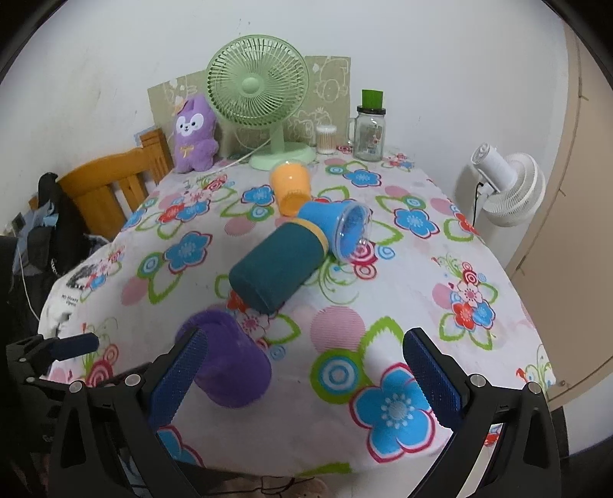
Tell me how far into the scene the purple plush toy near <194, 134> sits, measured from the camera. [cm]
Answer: 50.7 cm from the camera.
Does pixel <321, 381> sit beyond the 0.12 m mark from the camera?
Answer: yes
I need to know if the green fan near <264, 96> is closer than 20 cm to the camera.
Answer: no
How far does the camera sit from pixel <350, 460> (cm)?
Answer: I'd say 14.2 cm.
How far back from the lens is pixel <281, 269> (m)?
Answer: Its depth is about 0.237 m.
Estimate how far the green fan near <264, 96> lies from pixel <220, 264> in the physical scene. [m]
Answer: Around 0.330 m, point to point.
